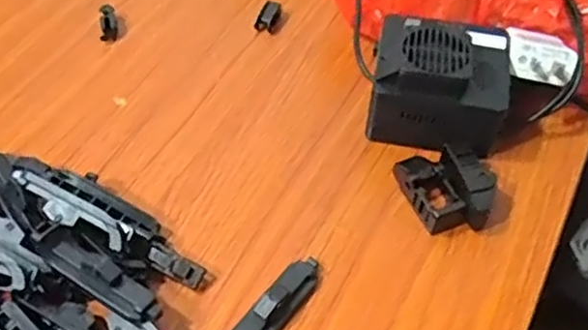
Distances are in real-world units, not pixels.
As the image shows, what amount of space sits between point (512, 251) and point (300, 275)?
118 mm

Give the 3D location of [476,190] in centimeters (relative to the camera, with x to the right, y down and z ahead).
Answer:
(9.9, 1.4, 35.3)

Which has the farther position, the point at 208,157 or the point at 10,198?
the point at 208,157

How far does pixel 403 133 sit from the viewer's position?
1.268 ft

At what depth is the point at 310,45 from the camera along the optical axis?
456mm

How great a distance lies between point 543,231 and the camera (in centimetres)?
36.3

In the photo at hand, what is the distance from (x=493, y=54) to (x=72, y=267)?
0.267m

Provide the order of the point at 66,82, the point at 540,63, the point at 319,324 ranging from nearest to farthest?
the point at 319,324
the point at 540,63
the point at 66,82

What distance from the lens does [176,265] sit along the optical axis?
1.087 feet

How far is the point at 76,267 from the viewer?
0.314 m

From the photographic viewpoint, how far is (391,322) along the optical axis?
33.0 centimetres

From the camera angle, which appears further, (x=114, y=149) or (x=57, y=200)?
(x=114, y=149)

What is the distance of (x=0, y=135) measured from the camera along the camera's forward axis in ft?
1.303

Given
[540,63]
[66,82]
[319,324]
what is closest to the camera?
[319,324]

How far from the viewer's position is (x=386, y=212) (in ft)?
1.224

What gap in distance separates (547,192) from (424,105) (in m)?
0.088

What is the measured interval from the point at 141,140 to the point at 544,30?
0.266m

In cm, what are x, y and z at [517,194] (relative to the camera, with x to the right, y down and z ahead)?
(13.0, 1.7, 37.9)

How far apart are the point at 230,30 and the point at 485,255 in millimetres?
236

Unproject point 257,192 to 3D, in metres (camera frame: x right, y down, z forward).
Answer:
(-0.021, 0.016, 0.380)

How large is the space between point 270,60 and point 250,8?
0.056 meters

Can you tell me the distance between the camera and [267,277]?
34.2 centimetres
